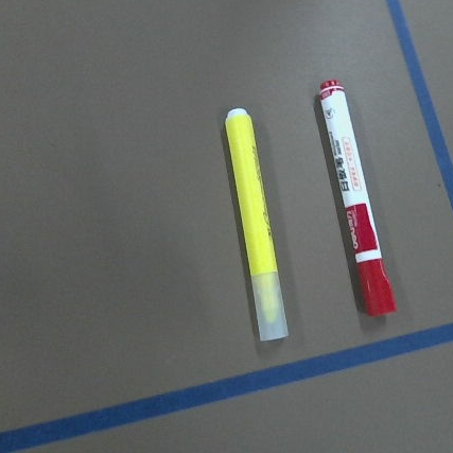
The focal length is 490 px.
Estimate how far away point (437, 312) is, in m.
0.30
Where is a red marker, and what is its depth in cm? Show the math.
Location: (379, 299)
Endpoints: (326, 82), (382, 314)
Size in pixels = sqrt((382 - 326)^2 + (314 - 82)^2) = 239 px
Real size: about 14.5 cm
Distance = focal length * real size / size in pixels = 490 * 14.5 / 239 = 29.7 cm
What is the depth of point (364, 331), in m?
0.29
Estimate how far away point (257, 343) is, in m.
0.28
